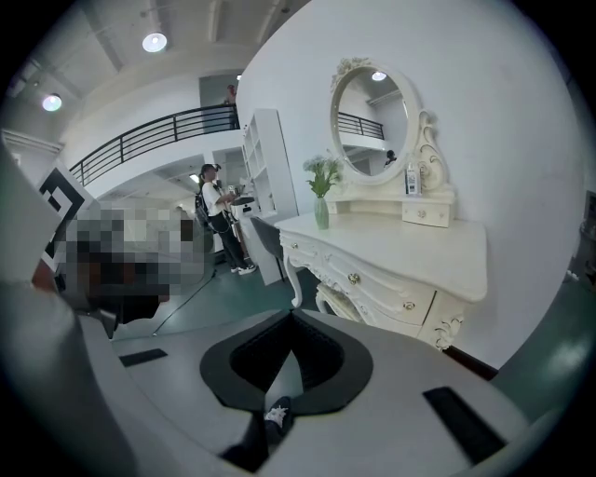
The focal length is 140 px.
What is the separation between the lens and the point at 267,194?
198.1 cm

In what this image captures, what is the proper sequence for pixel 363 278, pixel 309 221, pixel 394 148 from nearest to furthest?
pixel 363 278, pixel 394 148, pixel 309 221

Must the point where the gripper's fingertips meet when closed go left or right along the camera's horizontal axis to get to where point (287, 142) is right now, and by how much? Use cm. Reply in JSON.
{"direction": "left", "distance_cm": 9.4}

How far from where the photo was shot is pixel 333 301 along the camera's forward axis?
2.212 feet

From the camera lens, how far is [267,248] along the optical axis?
1324 millimetres

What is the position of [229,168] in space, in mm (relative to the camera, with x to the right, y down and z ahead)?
(-1878, -1975, 3462)

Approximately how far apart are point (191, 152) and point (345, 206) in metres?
3.515

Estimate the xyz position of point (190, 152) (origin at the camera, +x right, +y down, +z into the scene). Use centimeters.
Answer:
(-235.4, -191.8, 237.9)

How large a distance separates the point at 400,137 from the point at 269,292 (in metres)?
1.628

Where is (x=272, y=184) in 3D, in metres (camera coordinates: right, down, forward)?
(-0.256, -0.561, 1.393)

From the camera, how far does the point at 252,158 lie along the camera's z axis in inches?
65.61

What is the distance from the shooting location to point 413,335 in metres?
0.254

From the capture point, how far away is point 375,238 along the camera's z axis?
40.5 centimetres

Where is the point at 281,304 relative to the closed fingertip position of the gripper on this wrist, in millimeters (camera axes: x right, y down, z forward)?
(-138, 563, 1152)

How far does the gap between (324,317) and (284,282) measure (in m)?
1.555

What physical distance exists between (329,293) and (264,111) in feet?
5.832

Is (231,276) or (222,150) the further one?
(222,150)

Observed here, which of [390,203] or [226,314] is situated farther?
[226,314]

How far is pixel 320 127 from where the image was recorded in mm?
831

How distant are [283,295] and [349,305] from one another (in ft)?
2.977

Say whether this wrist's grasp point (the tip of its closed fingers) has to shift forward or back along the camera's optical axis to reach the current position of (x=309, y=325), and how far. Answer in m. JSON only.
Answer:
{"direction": "back", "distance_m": 0.027}

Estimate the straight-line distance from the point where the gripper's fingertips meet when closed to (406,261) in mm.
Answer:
295

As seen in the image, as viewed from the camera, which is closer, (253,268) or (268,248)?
(268,248)

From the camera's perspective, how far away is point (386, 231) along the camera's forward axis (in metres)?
0.433

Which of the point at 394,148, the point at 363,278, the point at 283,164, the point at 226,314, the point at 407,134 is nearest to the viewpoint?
the point at 363,278

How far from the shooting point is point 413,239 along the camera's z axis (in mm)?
335

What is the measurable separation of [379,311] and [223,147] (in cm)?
375.7
